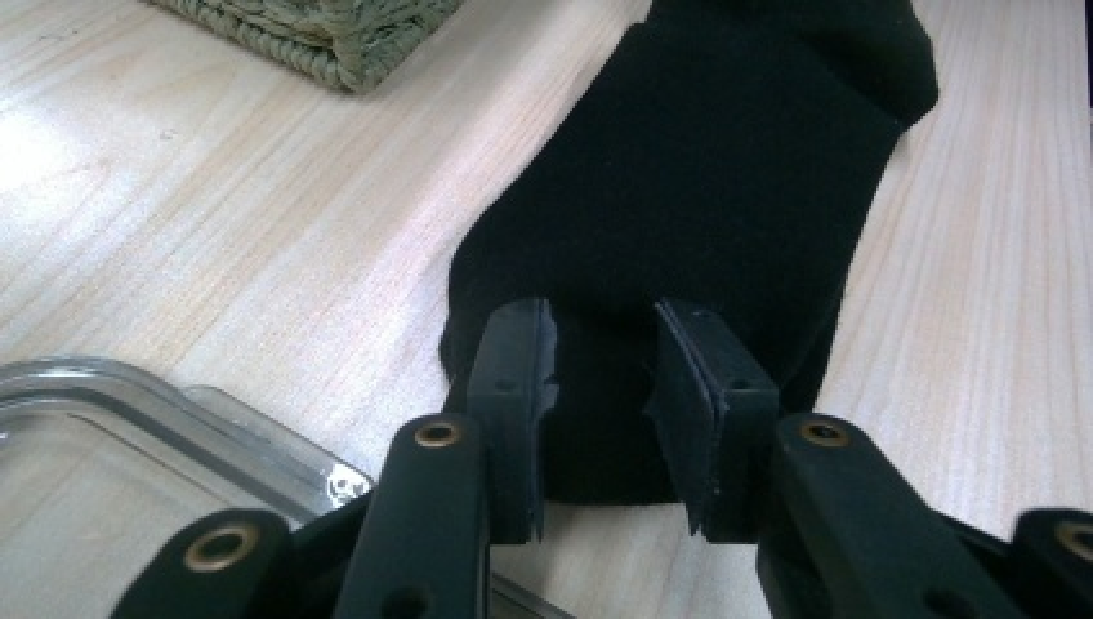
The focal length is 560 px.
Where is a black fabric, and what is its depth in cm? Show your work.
Pixel: (692, 192)
Edges: (564, 120), (831, 331)
Span in pixels = √((831 − 564)² + (331 − 120)²) = 340 px
True span ≈ 7.6 cm
Distance from the camera = focal length × true span / span in pixels = 560 × 7.6 / 340 = 12.5 cm
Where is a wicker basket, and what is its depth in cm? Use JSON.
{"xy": [344, 39], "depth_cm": 13.1}
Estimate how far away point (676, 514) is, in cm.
10.8
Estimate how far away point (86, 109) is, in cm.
13.4
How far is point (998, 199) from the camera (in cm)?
16.5
